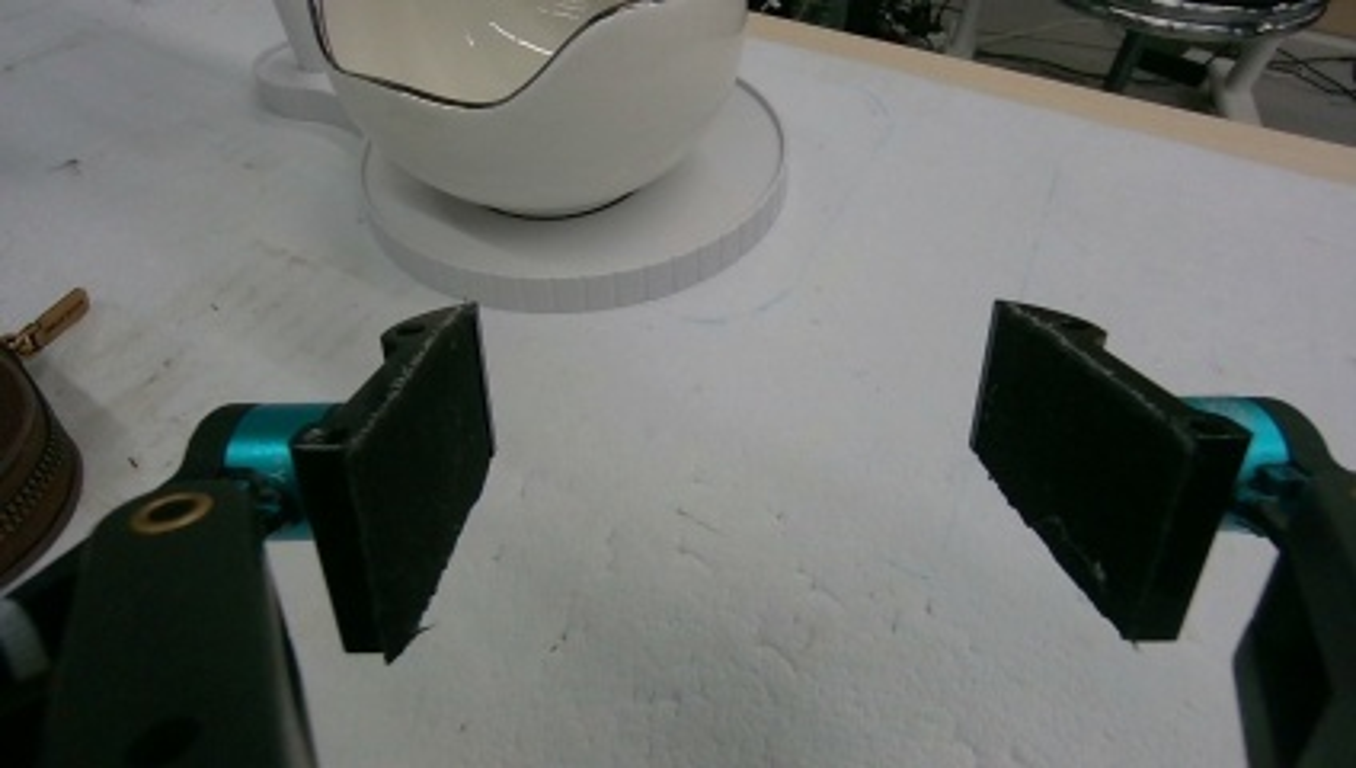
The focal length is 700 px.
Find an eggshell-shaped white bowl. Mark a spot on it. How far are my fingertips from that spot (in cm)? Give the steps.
Where the fingertips would meet: at (731, 424), depth ~ 11.2 cm
Eggshell-shaped white bowl: at (535, 116), depth ~ 18.5 cm
Forward = object depth - fingertip depth = 18.5 - 11.2 = 7.3 cm
Right of the fingertips ~ -4.6 cm
Down from the fingertips ~ -7.7 cm
Distance = sqrt(forward**2 + right**2 + down**2) = sqrt(7.3**2 + (-4.6)**2 + (-7.7)**2) = 11.6 cm
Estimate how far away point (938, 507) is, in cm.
18.2
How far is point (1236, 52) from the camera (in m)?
1.54
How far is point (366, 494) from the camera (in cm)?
7.2
